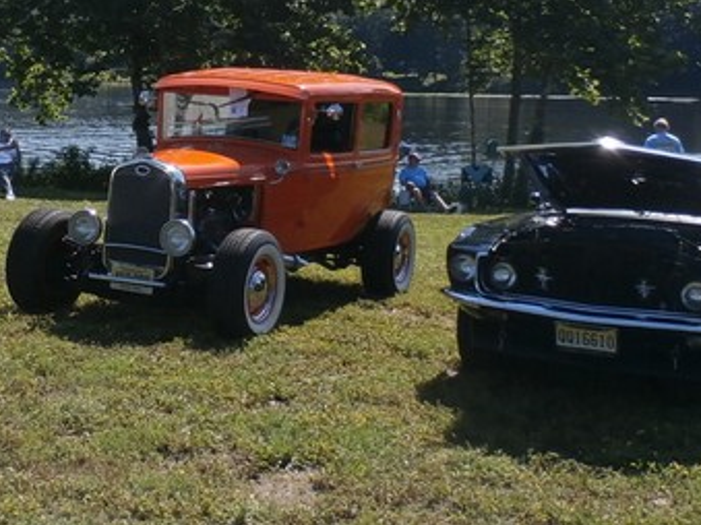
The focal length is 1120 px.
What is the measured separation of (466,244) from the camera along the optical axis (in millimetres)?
7113

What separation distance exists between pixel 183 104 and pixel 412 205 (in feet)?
44.2

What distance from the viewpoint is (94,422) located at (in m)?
5.83

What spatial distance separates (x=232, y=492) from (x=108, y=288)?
11.6ft

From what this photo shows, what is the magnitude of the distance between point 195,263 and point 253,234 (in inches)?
22.0

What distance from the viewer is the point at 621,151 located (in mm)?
7589

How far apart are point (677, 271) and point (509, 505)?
2134mm

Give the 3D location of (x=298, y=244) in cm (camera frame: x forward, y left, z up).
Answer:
(920, 43, 15)

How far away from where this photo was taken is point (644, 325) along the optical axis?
6.41m

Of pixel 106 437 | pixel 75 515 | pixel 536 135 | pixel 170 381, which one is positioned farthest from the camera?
pixel 536 135

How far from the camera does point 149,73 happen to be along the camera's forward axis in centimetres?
2680

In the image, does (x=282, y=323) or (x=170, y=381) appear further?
(x=282, y=323)

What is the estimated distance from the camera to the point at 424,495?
5.15 m

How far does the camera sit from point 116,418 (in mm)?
5918

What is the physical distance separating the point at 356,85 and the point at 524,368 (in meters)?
3.26

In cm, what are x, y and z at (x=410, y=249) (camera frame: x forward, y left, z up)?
(1028, -53, 13)

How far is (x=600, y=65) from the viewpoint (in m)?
26.9

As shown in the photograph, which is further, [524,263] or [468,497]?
[524,263]

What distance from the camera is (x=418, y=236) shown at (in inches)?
613

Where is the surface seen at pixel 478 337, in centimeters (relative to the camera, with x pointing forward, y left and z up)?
(708, -78, -46)

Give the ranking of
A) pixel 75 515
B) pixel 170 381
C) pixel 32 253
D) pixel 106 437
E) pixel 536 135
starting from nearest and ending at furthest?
1. pixel 75 515
2. pixel 106 437
3. pixel 170 381
4. pixel 32 253
5. pixel 536 135

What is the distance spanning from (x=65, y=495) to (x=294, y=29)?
863 inches
